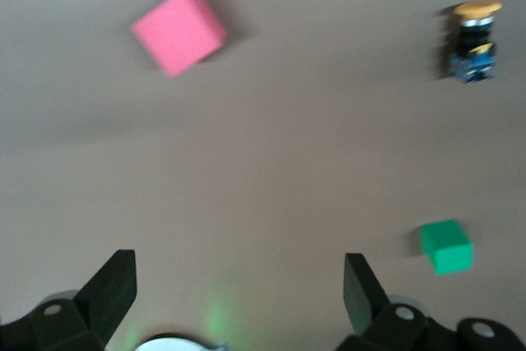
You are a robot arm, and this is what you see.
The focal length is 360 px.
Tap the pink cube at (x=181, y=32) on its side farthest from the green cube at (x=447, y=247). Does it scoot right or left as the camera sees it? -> Right
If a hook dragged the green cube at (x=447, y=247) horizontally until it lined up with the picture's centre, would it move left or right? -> Left
